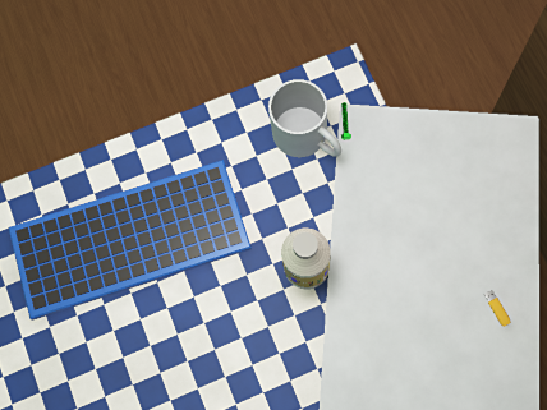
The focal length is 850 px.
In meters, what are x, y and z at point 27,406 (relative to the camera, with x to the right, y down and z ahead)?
(-0.313, 0.257, 1.109)

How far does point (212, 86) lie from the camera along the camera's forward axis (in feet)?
6.79

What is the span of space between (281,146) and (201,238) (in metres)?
0.17

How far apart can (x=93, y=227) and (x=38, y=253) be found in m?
0.08

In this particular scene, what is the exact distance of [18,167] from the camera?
80.16 inches

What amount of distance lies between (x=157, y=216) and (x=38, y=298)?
185 mm

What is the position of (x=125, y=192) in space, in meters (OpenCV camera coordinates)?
(-0.199, -0.017, 1.167)

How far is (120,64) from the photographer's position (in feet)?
6.88

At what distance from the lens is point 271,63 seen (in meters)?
2.08

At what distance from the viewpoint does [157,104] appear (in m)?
2.06

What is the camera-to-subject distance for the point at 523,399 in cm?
107.6

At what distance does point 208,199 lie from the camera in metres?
1.16

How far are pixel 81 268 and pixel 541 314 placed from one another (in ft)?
3.72

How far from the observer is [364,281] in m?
1.13
